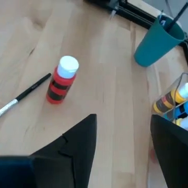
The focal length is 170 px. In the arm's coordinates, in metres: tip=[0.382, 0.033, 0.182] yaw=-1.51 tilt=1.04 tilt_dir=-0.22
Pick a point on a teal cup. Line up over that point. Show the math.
Teal cup: pixel (157, 41)
Spot straight below the gripper: (61, 173)
Gap right in the picture ≈ 0.163 m
Gap up in the picture ≈ 0.288 m
Picture right, in the arm's axes = (cos(yaw), sin(yaw)) = (cos(-1.51), sin(-1.51)) = (0.061, -0.998)
Picture up, in the arm's axes = (-sin(yaw), cos(yaw)) = (0.998, 0.061)
Move = gap right * picture right + gap up * picture up = 0.163 * (0.061, -0.998) + 0.288 * (0.998, 0.061) = (0.297, -0.145) m
Target = tip + move = (0.382, 0.033) + (0.297, -0.145) = (0.679, -0.112) m
Distance to move = sqrt(0.297^2 + (-0.145)^2) = 0.331 m
Lined up to begin with (within 0.02 m)? 0.331 >= 0.02, so no
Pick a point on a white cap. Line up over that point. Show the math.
White cap: pixel (68, 66)
Spot straight below the gripper: (61, 173)
Gap right in the picture ≈ -0.031 m (measured parallel to the ground, though from here the point appears right of the landing spot)
Gap up in the picture ≈ 0.119 m
Picture right, in the arm's axes = (cos(yaw), sin(yaw)) = (cos(-1.51), sin(-1.51)) = (0.061, -0.998)
Picture up, in the arm's axes = (-sin(yaw), cos(yaw)) = (0.998, 0.061)
Move = gap right * picture right + gap up * picture up = -0.031 * (0.061, -0.998) + 0.119 * (0.998, 0.061) = (0.117, 0.038) m
Target = tip + move = (0.382, 0.033) + (0.117, 0.038) = (0.499, 0.071) m
Distance to move = sqrt(0.117^2 + 0.038^2) = 0.123 m
Lined up to begin with (within 0.02 m)? 0.123 >= 0.02, so no
